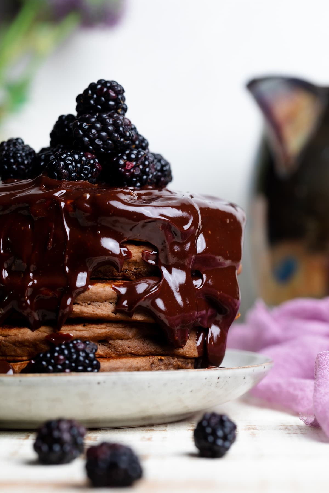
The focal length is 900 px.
What's the straight distance from the blackberry on plate at pixel (x=66, y=359) over to the spot at (x=34, y=239)? Answer: I get 5.0 cm.
the depth at the blackberry on plate at pixel (x=66, y=359)? Answer: Somewhere near 33.3 cm.
Work out how far the spot at (x=69, y=198) is from the camera's viewpoint. Answer: Estimated at 35.1 cm.
What's the range from the camera to the spot at (x=34, y=239)? Answer: Its depth is about 35.2 cm.
Depth estimate for the spot at (x=186, y=312), please. Answer: Depth: 36.1 cm.
How far is the spot at (x=119, y=208) from me, looking through this camera? Answer: Somewhere near 34.8 cm.
